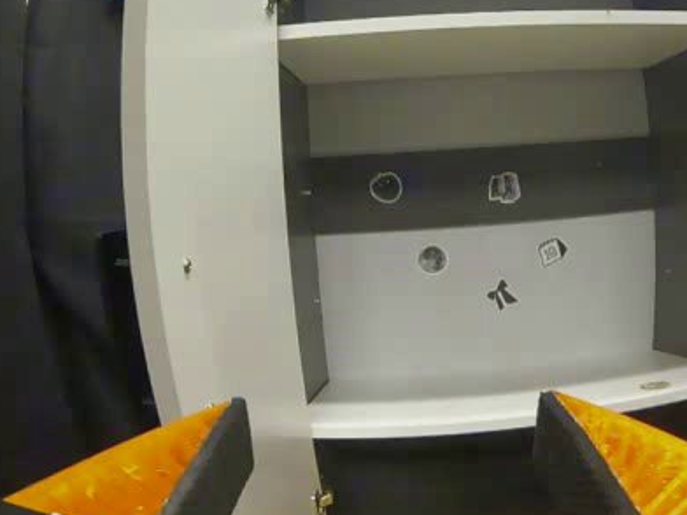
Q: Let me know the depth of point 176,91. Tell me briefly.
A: The depth is 0.274 metres.
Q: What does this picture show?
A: An open cabinet with white shelves and a few small stickers on its back panel is seen between two orange and black gripper fingers.
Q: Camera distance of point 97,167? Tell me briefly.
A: About 0.895 metres.
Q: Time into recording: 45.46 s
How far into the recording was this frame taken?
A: It was taken 45.46 s into the recording.
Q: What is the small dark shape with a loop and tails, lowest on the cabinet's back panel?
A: It looks like a sticker of a bow.
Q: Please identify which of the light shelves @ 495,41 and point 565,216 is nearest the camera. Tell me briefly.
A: The light shelves @ 495,41, by the look of it.
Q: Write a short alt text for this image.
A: Gripper fingers in front of an open, empty-looking cabinet.
